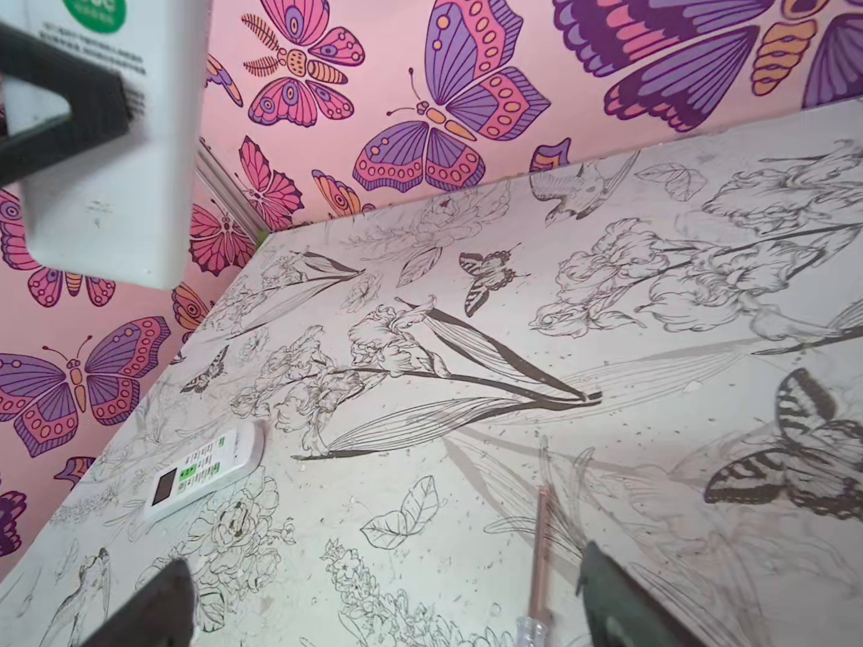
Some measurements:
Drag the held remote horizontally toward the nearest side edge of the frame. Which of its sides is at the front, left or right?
left

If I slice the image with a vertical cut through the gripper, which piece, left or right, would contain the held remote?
left

